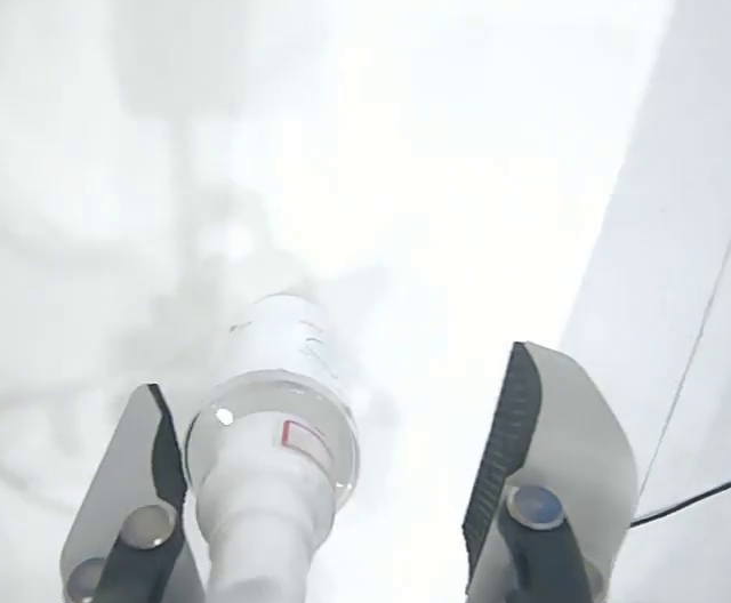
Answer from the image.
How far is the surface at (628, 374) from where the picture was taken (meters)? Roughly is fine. It's about 0.86 meters away.
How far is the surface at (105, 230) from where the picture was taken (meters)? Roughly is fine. It's about 0.19 meters away.
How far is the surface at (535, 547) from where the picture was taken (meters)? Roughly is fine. It's about 0.07 meters away.
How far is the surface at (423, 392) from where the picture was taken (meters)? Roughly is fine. It's about 0.21 meters away.
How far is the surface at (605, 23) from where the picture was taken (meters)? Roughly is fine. It's about 0.19 meters away.
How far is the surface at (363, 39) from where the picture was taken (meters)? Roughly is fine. It's about 0.18 meters away.
